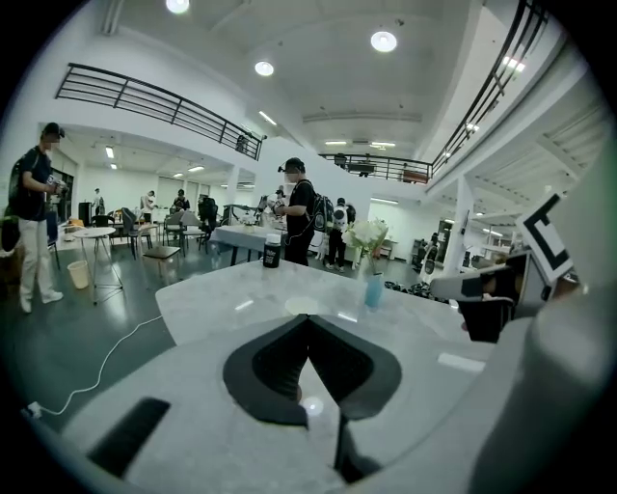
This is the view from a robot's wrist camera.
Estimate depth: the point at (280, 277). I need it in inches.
It's roughly 23.8 in from the lens.

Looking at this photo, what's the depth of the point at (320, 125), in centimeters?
581.9 cm.

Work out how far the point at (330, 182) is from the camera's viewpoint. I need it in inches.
Estimated at 147.8 in.

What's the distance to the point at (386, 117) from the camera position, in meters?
I'd say 4.276 m.

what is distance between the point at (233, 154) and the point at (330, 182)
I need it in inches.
Straight line: 121.0 in.

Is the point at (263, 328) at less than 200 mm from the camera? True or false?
false

